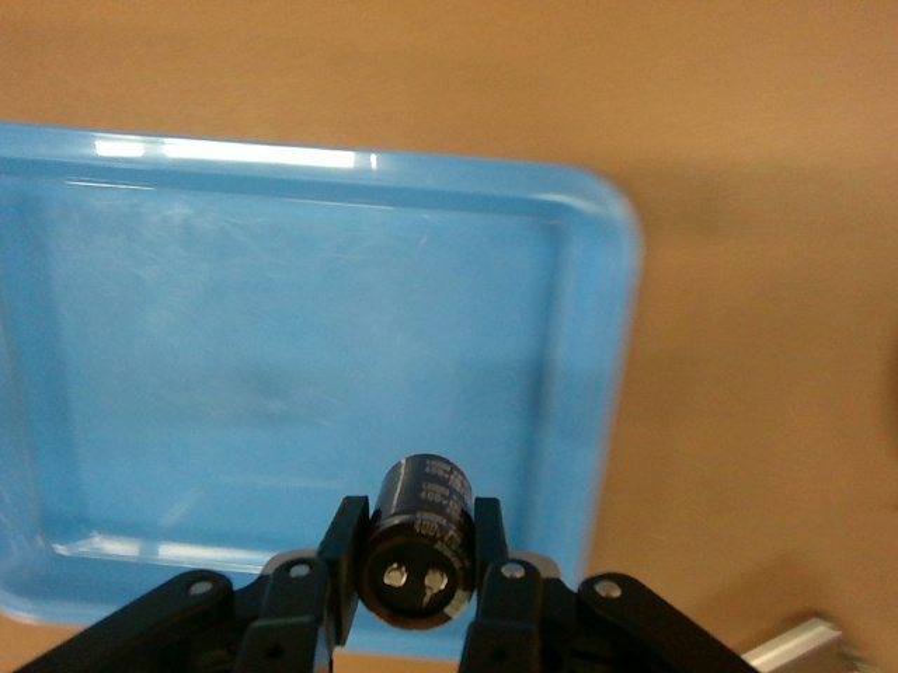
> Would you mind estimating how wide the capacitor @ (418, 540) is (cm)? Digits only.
3
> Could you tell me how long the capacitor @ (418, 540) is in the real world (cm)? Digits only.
5
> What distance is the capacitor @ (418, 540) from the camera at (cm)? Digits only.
13
